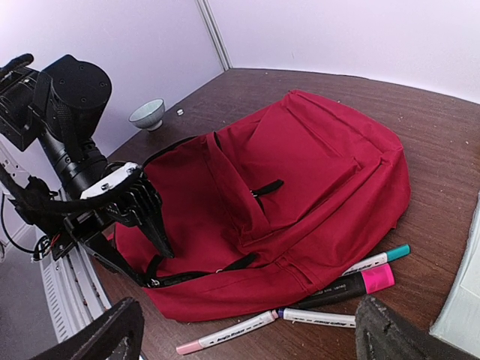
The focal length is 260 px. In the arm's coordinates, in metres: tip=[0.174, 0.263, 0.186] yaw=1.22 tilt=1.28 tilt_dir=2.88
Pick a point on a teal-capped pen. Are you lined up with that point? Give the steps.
Teal-capped pen: at (379, 260)
Going straight down, the gripper lands: below the picture
Gap right in the picture ≈ 0.102 m
Gap up in the picture ≈ 0.090 m
Picture right, in the arm's axes = (cos(yaw), sin(yaw)) = (cos(1.22), sin(1.22)) = (0.344, 0.939)
Picture up, in the arm's axes = (-sin(yaw), cos(yaw)) = (-0.939, 0.344)
Move = gap right × picture right + gap up × picture up = 0.102 × (0.344, 0.939) + 0.090 × (-0.939, 0.344) = (-0.049, 0.127) m
Goal = tip + move = (0.174, 0.263) + (-0.049, 0.127) = (0.125, 0.390) m
Length of the move = √((-0.049)² + 0.127²) = 0.136 m
Lined up (within 0.02 m)? 0.136 ≥ 0.02, so no
